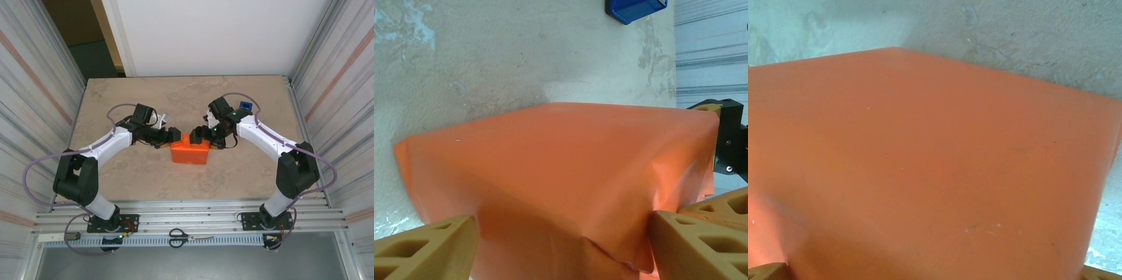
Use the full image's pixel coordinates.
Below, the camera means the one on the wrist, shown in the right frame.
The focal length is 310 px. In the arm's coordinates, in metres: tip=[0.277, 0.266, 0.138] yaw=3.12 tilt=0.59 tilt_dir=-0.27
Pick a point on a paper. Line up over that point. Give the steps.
Paper: pixel (910, 178)
Where the gripper would land: (925, 278)
Gap right in the image ≈ -0.004 m
Gap up in the image ≈ 0.033 m
Image right, in the arm's axes = (cos(yaw), sin(yaw)) = (cos(3.12), sin(3.12)) = (-1.000, 0.022)
Image up, in the arm's axes = (-sin(yaw), cos(yaw)) = (-0.022, -1.000)
Move = gap right * image right + gap up * image up = -0.004 * (-1.000, 0.022) + 0.033 * (-0.022, -1.000) = (0.003, -0.033) m
Goal = tip + move = (0.277, 0.266) + (0.003, -0.033) = (0.280, 0.233) m
Length of the move = sqrt(0.003^2 + (-0.033)^2) = 0.033 m
Lined up to begin with (within 0.02 m)? 0.033 >= 0.02, so no
